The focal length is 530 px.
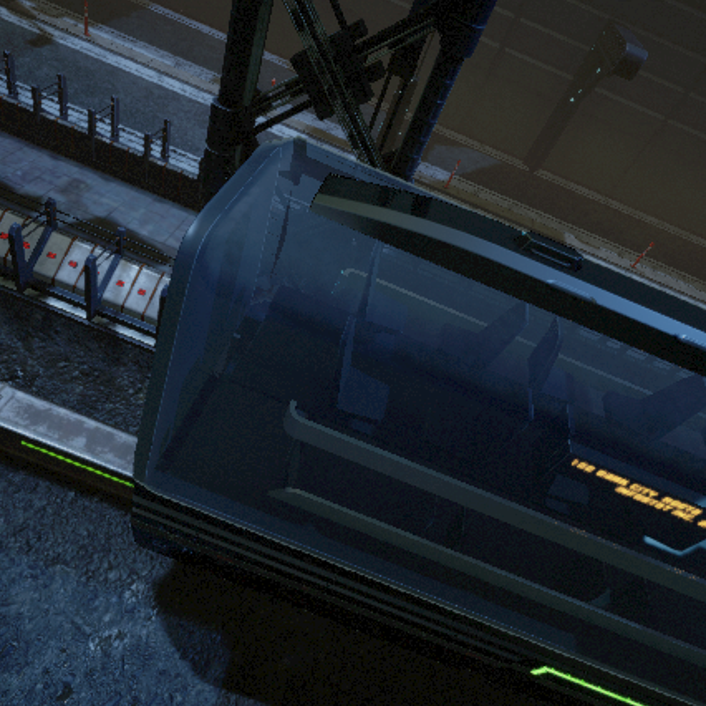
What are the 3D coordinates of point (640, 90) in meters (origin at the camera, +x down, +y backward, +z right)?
(-8.59, -17.28, 9.35)

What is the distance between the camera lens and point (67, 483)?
7.89 metres

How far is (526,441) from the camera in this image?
5646 mm

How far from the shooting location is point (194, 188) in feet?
36.3

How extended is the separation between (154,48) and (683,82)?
1672 cm

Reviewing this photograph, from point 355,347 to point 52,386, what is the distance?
227 inches

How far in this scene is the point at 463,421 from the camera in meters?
4.86

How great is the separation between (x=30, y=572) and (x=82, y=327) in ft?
12.1

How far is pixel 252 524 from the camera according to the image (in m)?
5.09

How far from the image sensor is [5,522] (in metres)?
7.27

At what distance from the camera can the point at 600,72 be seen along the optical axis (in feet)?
51.3

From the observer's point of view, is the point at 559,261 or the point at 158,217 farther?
the point at 158,217

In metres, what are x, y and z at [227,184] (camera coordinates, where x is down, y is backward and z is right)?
(-1.31, -4.06, -0.98)

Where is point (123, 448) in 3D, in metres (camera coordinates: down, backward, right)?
(1.39, -7.76, -3.38)

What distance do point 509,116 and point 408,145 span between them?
14037 mm

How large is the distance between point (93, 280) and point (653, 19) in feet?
58.2

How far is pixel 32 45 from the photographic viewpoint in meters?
13.8

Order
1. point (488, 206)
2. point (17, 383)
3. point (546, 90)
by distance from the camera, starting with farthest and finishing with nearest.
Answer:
1. point (546, 90)
2. point (488, 206)
3. point (17, 383)

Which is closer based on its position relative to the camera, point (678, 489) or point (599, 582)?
point (678, 489)

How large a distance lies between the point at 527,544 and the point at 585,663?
5.01ft

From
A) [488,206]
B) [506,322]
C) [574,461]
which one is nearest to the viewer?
[574,461]

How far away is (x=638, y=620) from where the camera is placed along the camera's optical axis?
5785 mm

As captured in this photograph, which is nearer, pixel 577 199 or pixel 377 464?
pixel 377 464
